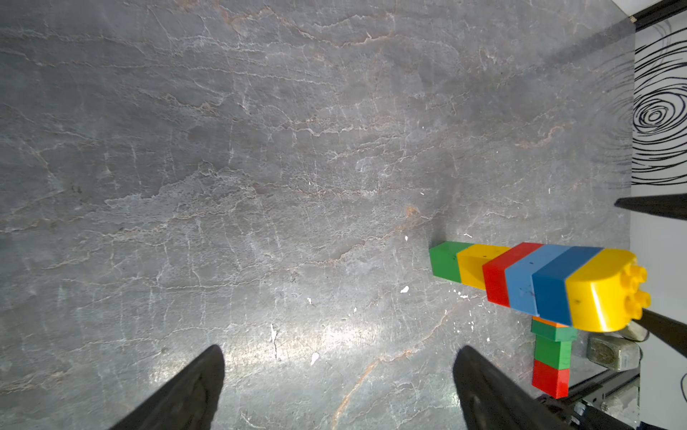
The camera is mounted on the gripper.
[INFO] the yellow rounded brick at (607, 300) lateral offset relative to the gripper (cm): 16.3 right
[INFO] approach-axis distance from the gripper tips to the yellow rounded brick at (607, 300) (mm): 47
